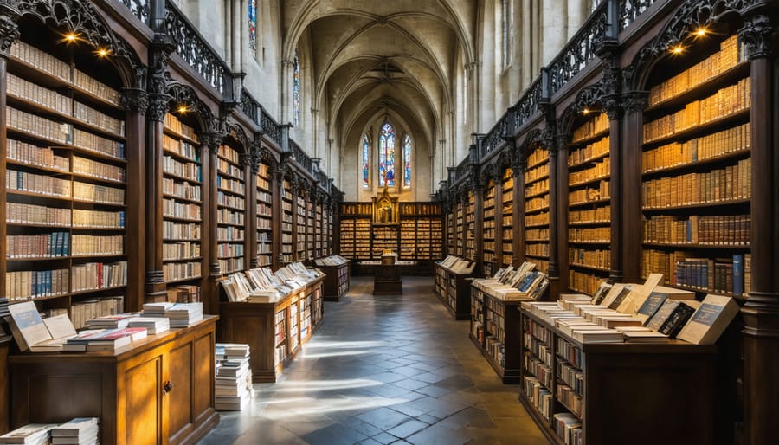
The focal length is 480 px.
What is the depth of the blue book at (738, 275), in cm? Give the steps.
Opposite edges: (738, 254), (737, 295)
True size ≈ 29.9 cm
Apparent size = √((738 - 737)² + (295 - 254)²) = 41 px
Distance = focal length × true size / apparent size = 480 × 29.9 / 41 = 350.0 cm
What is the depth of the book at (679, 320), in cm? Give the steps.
Opposite edges: (692, 303), (666, 336)
True size ≈ 29.4 cm
Apparent size = √((692 - 666)² + (336 - 303)²) = 42 px
Distance = focal length × true size / apparent size = 480 × 29.4 / 42 = 336.0 cm
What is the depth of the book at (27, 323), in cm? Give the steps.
Opposite edges: (16, 303), (36, 345)
True size ≈ 29.4 cm
Apparent size = √((36 - 16)² + (345 - 303)²) = 47 px
Distance = focal length × true size / apparent size = 480 × 29.4 / 47 = 300.3 cm
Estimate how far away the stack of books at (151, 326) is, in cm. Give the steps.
Opposite edges: (127, 325), (169, 326)
True size ≈ 31.2 cm
Apparent size = √((169 - 127)² + (326 - 325)²) = 42 px
Distance = focal length × true size / apparent size = 480 × 31.2 / 42 = 356.6 cm
